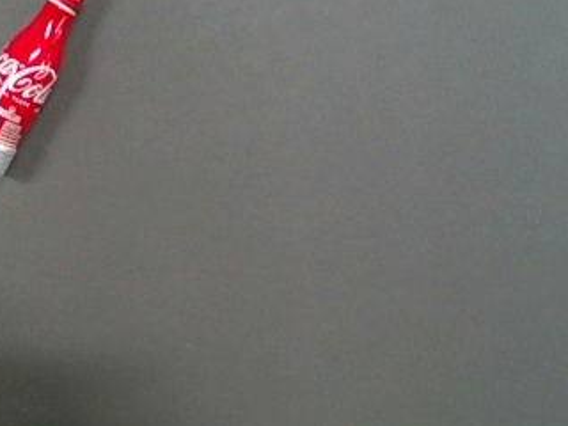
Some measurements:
The image puts the spot at pixel (144, 73) at a depth of 63.1 centimetres.
The direct distance between the spot at pixel (419, 210) and the spot at pixel (549, 341) works out to 19.4 centimetres.
The estimated depth of the spot at pixel (403, 121) from the camera is 67.7 centimetres.
A string stretched from the spot at pixel (144, 73) to the spot at pixel (34, 279) would measure 22.7 centimetres.
The range from the camera to the spot at pixel (38, 341) is 65.3 centimetres.
The straight-line distance between the spot at pixel (261, 116) and the spot at pixel (38, 341) is 31.3 centimetres.
